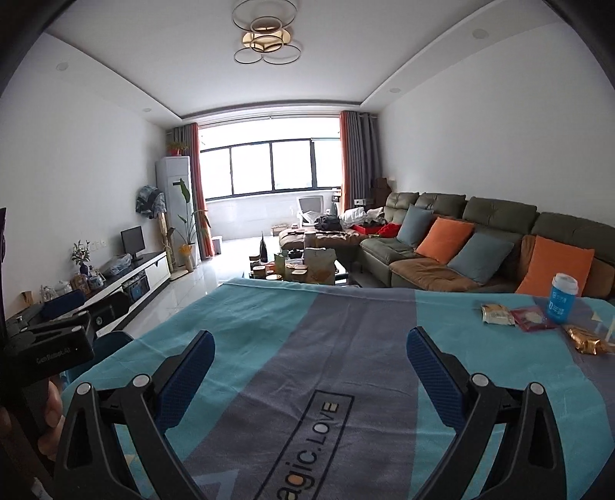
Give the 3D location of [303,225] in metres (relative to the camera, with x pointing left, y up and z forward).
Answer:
(0.090, 0.643, 3.657)

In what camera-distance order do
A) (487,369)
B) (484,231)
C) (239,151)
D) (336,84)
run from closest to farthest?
(487,369)
(484,231)
(336,84)
(239,151)

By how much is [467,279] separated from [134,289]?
9.103ft

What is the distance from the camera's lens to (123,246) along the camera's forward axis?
6.882ft

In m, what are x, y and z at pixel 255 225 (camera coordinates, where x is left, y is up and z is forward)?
(1.153, 0.860, 4.894)

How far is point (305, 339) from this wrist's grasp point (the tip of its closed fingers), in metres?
0.183

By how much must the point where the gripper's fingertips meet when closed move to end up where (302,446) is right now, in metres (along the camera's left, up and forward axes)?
(0.007, -0.111, 0.023)

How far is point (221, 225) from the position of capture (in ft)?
15.621

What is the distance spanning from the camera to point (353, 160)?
3613 mm

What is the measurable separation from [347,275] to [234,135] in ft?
13.515

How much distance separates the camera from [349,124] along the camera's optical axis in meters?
3.419

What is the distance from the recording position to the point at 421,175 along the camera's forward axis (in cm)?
259.7

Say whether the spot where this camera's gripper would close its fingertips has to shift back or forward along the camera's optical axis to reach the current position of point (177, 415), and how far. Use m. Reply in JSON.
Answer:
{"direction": "back", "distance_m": 0.066}

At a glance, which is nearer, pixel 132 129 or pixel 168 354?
pixel 168 354

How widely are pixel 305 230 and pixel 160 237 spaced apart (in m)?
2.157

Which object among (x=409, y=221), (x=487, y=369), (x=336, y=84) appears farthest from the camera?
(x=336, y=84)

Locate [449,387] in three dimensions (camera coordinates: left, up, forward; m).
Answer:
(-0.050, -0.044, 0.066)

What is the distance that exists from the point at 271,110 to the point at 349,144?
1412 mm

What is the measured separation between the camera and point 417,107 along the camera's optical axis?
231.3 centimetres

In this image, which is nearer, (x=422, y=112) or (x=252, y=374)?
(x=252, y=374)

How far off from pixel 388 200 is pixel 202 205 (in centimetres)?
285.2

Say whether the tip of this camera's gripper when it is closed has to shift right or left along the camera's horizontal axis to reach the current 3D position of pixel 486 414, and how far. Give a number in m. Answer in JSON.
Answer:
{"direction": "right", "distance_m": 0.051}

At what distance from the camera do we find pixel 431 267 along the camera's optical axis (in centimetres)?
151.8

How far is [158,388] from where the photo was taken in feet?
0.199

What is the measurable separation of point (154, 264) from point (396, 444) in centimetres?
287.2

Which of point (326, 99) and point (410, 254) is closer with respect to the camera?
point (410, 254)

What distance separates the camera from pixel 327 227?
3.048 m
